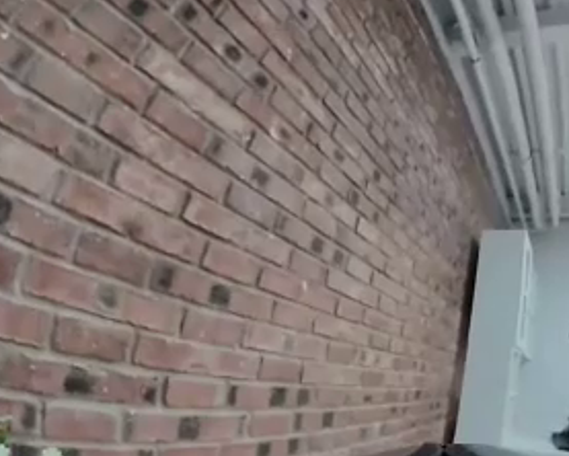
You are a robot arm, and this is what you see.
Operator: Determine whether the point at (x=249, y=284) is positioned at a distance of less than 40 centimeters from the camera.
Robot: No.
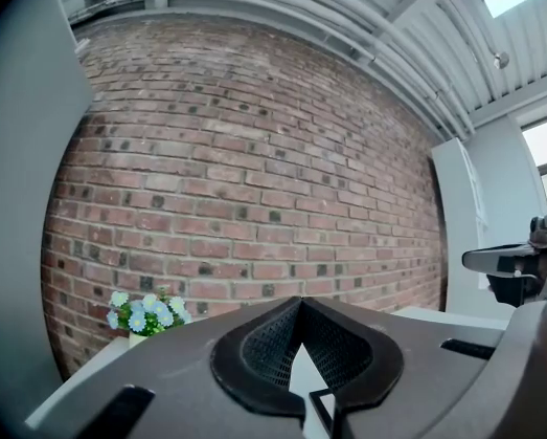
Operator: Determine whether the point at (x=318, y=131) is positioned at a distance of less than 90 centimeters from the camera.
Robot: Yes.
